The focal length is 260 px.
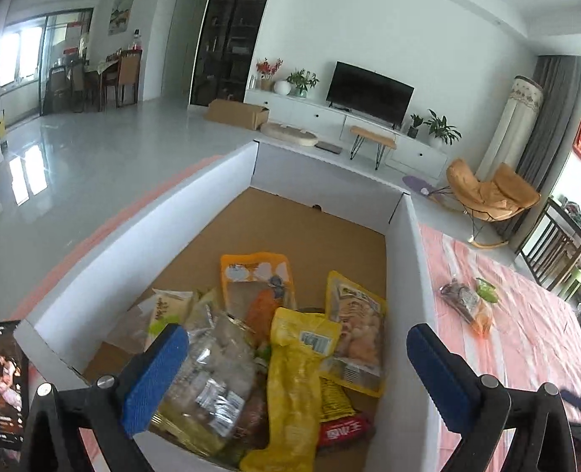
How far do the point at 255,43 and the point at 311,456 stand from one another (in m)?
3.117

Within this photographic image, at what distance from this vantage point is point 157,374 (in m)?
0.072

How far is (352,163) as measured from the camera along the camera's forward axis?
230.0 cm

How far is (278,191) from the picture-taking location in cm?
48.9

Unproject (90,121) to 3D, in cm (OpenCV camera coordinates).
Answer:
(-248.8, -147.4, 227.2)

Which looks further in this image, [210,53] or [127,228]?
[210,53]

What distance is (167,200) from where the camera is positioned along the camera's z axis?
263 mm

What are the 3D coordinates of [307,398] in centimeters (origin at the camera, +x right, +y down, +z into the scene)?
(1.3, 13.0, 17.9)

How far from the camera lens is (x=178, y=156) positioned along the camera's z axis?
71.93 inches

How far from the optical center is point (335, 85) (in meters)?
2.369

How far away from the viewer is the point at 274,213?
441mm

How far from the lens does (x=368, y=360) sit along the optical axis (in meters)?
0.227

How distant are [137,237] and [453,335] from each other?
1.421ft

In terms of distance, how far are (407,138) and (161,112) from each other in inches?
112.45

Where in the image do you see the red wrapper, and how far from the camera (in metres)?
(341, 431), 0.169 metres

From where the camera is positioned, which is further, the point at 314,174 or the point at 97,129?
the point at 97,129

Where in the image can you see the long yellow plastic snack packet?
[292, 399]

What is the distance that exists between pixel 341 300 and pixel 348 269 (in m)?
0.087

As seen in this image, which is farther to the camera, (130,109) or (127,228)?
(130,109)
